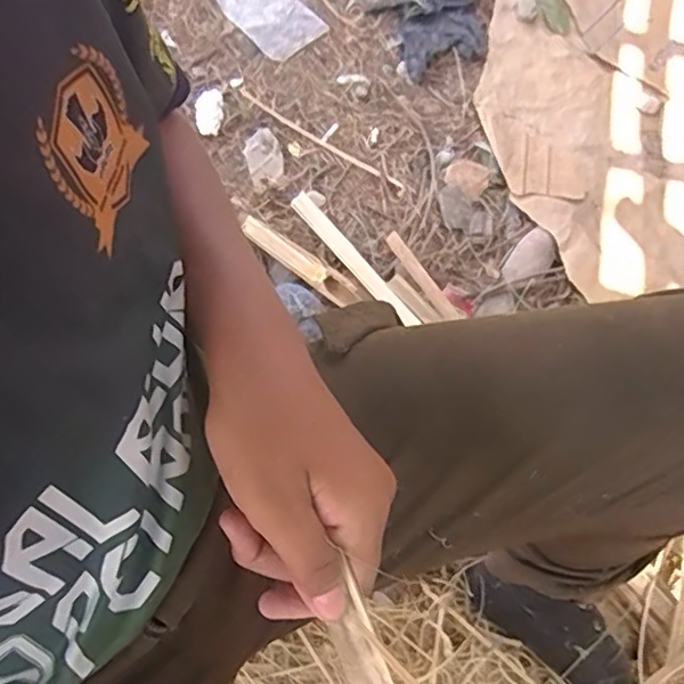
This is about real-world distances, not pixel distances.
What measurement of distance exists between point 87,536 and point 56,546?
0.016 metres

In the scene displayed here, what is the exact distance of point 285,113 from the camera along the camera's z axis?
3.307 feet

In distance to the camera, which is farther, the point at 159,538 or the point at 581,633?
the point at 581,633

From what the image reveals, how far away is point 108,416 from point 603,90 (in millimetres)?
1110

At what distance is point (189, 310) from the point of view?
32.6 cm

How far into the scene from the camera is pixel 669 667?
0.689m

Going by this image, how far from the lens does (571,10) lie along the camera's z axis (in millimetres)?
1187

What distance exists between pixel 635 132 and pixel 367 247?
1.685 feet

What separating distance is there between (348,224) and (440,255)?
0.139 metres

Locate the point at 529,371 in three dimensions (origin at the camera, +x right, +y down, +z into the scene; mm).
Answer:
(107, 17, 383)

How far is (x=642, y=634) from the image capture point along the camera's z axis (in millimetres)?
740

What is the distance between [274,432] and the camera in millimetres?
269

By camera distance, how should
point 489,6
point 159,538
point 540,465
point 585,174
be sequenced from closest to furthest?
point 159,538 < point 540,465 < point 585,174 < point 489,6

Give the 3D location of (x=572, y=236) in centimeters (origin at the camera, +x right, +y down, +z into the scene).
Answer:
(33.0, -14.9, 98.4)

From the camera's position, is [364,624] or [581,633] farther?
[581,633]

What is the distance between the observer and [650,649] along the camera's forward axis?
731 millimetres

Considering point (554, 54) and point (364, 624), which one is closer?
point (364, 624)

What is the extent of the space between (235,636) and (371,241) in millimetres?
656

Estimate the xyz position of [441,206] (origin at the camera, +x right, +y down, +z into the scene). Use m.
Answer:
(0.143, -0.194, 0.981)

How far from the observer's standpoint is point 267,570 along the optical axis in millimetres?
296

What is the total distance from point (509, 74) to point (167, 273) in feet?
3.199

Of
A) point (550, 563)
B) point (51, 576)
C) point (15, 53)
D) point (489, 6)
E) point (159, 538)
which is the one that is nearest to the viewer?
point (15, 53)

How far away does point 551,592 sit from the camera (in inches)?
24.73
